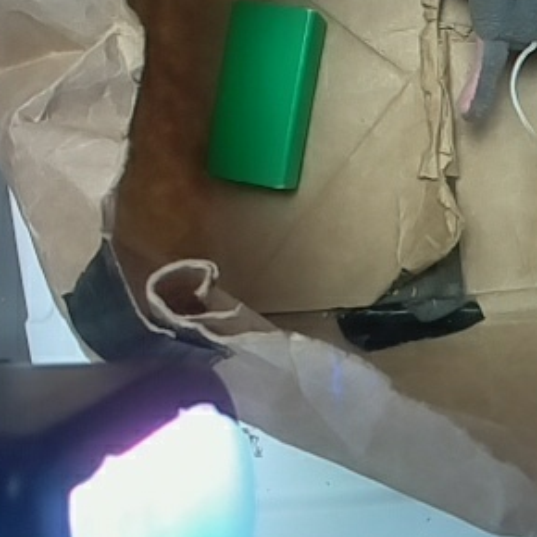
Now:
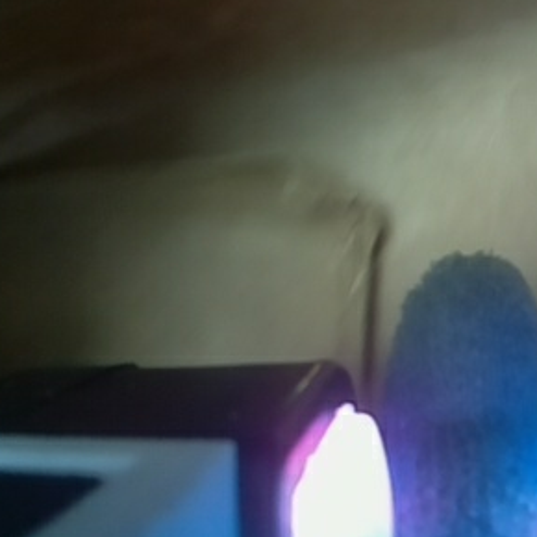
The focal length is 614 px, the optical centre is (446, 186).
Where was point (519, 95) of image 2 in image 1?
out of view
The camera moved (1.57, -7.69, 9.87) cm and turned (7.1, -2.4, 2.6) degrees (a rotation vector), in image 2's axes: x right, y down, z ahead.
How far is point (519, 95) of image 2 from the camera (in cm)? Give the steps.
In image 1: out of view, so can't triangulate
Depth by eye ~ 14.0 cm
